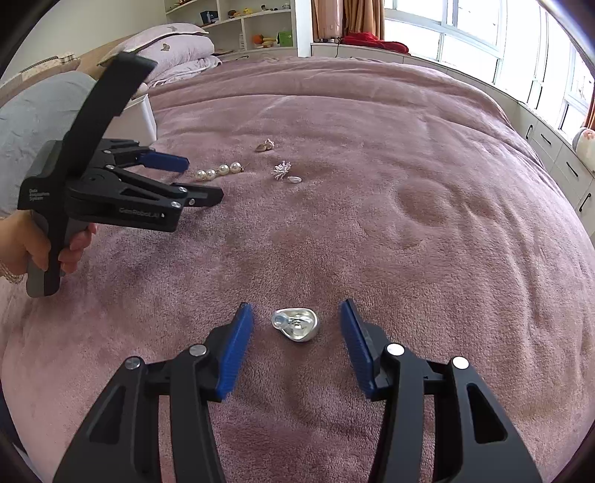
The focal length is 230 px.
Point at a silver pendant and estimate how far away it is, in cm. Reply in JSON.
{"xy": [298, 324], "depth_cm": 11.7}
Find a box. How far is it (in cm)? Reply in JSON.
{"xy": [135, 123], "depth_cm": 29.8}
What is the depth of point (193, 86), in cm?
56.0
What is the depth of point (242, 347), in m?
0.090
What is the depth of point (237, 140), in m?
0.269
